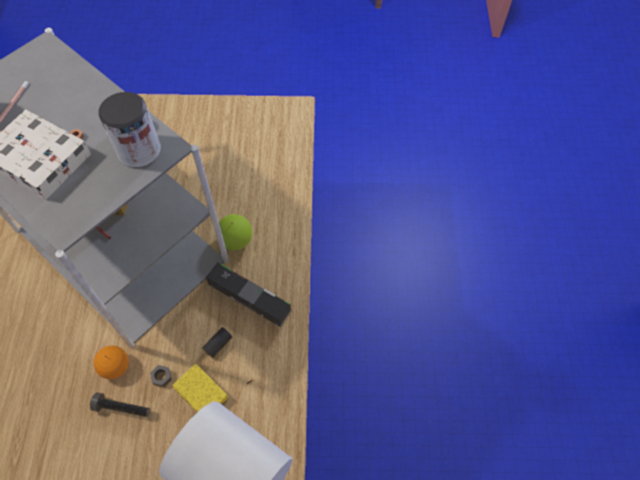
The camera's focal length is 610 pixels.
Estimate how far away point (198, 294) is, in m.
1.379
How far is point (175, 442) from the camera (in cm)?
64.2
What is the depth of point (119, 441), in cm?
122.1
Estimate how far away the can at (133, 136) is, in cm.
96.6
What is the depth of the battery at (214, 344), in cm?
130.1
